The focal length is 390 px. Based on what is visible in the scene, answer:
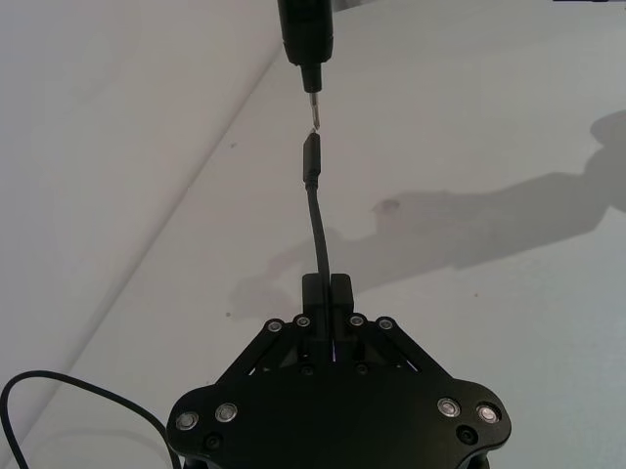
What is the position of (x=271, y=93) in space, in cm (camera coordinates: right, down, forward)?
(-6.5, -23.1, 62.0)

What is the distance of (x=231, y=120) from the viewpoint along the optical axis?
58.9cm

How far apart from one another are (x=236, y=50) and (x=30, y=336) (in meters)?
0.465

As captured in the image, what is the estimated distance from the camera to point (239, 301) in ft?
1.127

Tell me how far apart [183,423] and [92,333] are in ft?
1.161

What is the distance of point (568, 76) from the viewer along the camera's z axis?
1.446 ft

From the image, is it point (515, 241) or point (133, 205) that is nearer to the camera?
point (515, 241)

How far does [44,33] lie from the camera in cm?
32.3

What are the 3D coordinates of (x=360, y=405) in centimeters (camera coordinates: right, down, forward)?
(1.3, 4.6, 10.3)

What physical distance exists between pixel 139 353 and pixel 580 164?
0.429 meters

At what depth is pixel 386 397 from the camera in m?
0.105

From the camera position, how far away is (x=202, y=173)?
0.511m

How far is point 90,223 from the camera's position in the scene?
38.5 cm

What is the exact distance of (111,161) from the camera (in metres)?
0.399

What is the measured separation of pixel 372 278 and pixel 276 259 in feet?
0.317

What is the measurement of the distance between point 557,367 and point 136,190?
0.424m

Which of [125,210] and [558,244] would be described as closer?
[558,244]

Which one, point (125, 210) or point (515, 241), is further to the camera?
point (125, 210)

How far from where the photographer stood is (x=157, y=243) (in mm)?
441

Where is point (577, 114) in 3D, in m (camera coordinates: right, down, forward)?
(0.273, -0.125, 0.391)

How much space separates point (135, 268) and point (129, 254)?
17mm
